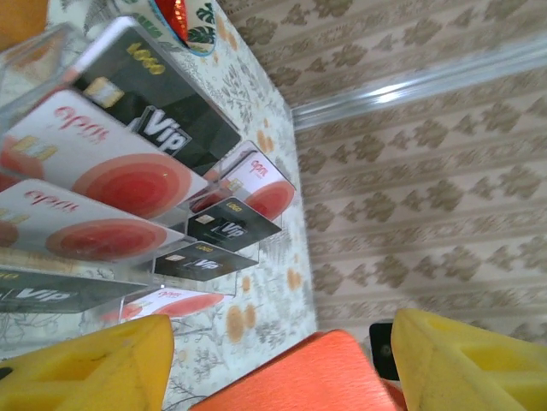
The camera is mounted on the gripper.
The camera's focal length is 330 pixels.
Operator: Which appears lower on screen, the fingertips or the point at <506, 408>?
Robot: the point at <506, 408>
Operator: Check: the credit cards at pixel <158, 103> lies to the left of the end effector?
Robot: yes
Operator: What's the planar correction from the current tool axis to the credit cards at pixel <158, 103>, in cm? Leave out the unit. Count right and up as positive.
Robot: (-5.2, 4.9)
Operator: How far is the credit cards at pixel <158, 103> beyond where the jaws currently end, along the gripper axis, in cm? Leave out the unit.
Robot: 7.7
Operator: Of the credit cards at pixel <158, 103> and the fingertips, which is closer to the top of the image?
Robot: the credit cards at pixel <158, 103>
